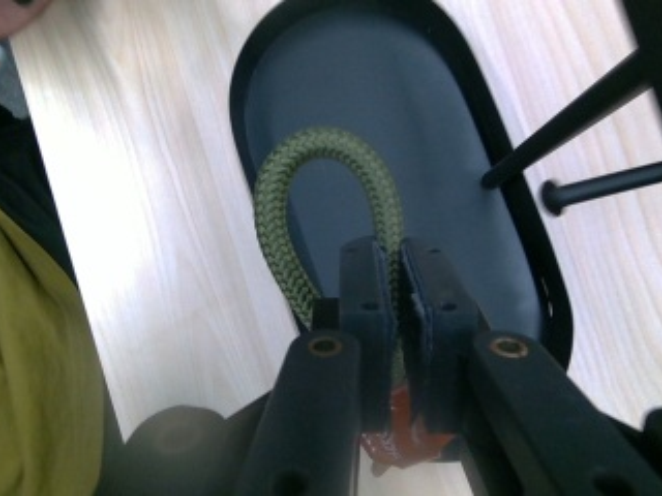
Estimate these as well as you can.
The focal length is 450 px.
<question>How far from the camera would you say the surface at (563, 375) is?
A) 1.5 inches B) 2.4 inches</question>
<answer>B</answer>
<question>How far from the camera would you say the tray at (263, 71) is?
A) 53.7 inches B) 11.5 inches C) 116.1 inches D) 24.9 inches</question>
<answer>B</answer>
<question>How far from the camera would you say the surface at (396, 46) is?
A) 11.6 inches B) 25.2 inches C) 55.0 inches D) 5.3 inches</question>
<answer>A</answer>
<question>How far from the camera would you say the surface at (512, 288) is?
A) 4.7 inches B) 7.2 inches C) 11.1 inches D) 16.9 inches</question>
<answer>C</answer>
<question>How far from the camera would you say the surface at (408, 195) is?
A) 2.5 inches B) 4.1 inches C) 11.4 inches D) 6.8 inches</question>
<answer>C</answer>
